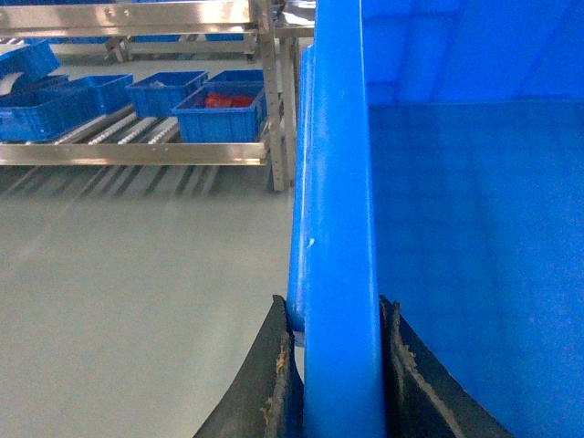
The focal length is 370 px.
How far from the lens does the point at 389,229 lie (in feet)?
0.839

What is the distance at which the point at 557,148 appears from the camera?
0.274 metres

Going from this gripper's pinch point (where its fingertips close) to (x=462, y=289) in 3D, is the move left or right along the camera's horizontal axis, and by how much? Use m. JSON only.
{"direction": "right", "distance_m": 0.093}

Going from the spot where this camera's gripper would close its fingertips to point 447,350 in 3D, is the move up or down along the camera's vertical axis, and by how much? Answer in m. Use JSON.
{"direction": "down", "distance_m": 0.053}

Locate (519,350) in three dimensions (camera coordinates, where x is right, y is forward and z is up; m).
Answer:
(0.128, 0.216, -0.074)

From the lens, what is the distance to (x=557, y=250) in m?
0.243

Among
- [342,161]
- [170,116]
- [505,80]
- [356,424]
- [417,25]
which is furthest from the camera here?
[170,116]

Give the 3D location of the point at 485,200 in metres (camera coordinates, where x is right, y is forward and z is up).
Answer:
(0.131, 0.262, 0.018)

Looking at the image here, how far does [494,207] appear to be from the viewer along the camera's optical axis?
0.850ft

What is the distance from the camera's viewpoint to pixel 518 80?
0.859 feet

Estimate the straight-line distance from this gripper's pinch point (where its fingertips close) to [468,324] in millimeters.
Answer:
159

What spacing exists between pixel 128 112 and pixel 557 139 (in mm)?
2101

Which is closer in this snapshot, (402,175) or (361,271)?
(361,271)

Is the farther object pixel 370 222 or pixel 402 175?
pixel 402 175

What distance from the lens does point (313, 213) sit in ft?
0.285

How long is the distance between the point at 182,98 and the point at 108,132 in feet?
1.305

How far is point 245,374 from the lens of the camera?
0.068 metres

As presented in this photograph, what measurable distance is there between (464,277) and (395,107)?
137mm

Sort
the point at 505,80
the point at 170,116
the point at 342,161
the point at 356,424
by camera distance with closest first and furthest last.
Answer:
the point at 356,424 → the point at 342,161 → the point at 505,80 → the point at 170,116

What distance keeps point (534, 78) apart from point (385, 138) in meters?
0.109

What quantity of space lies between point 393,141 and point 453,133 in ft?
0.154

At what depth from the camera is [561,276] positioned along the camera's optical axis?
236mm

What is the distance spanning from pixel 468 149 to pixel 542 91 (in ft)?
0.215

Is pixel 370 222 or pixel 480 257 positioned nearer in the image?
pixel 370 222

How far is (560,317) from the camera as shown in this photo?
0.733ft

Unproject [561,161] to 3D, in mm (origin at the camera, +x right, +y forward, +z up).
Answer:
(191, 271, 48)

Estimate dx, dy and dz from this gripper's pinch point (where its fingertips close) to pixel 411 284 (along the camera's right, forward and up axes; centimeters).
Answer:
(6.2, 13.7, -1.5)
